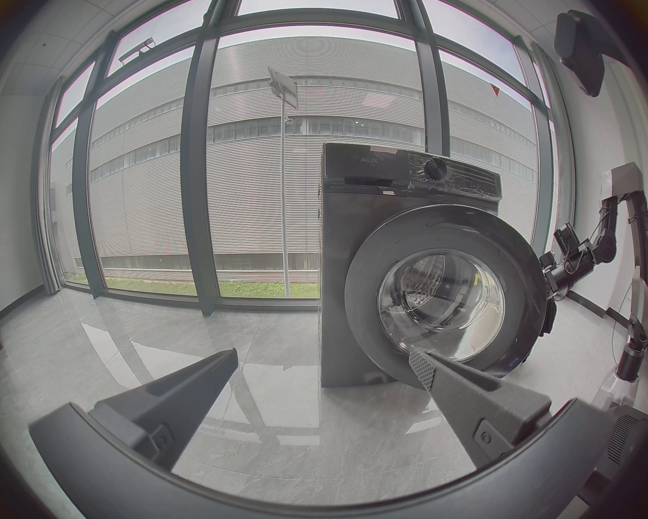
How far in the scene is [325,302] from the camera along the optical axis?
0.509m

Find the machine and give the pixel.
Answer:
(403, 271)

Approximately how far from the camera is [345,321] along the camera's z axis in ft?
1.732

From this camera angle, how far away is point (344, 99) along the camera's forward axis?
0.879 meters

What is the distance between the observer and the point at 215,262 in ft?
3.732

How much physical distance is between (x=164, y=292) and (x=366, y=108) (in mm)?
1966

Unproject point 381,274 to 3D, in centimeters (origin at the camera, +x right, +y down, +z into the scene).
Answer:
(15.3, 4.1, 47.4)

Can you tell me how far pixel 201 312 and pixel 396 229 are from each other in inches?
52.04

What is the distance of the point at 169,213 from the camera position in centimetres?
100.5

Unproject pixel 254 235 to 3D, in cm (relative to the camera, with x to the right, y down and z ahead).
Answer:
(-43.9, -15.1, 110.7)

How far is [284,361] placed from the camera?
2.557 feet

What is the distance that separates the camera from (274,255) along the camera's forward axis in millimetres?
1154

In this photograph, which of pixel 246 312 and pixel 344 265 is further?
pixel 246 312

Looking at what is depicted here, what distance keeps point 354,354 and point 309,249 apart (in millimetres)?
719

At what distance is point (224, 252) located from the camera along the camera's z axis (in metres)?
1.124

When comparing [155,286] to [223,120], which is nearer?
[223,120]

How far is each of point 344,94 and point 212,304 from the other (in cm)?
159.4
